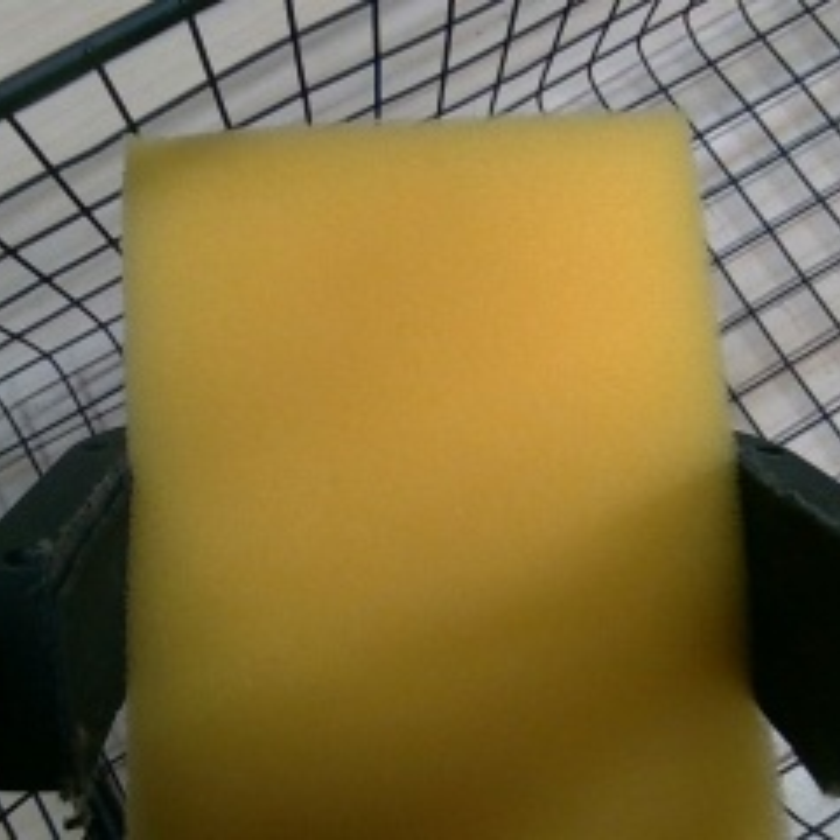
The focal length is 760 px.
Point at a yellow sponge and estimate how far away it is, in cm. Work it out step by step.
Pixel: (439, 645)
Edge pixels: (139, 481), (730, 477)
Apparent span = √((730 - 139)² + (481 - 477)²) = 591 px
True span ≈ 6.4 cm
Depth = focal length × true span / apparent span = 760 × 6.4 / 591 = 8.2 cm
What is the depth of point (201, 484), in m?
0.08
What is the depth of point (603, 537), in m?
0.08
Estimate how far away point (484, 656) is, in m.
0.08
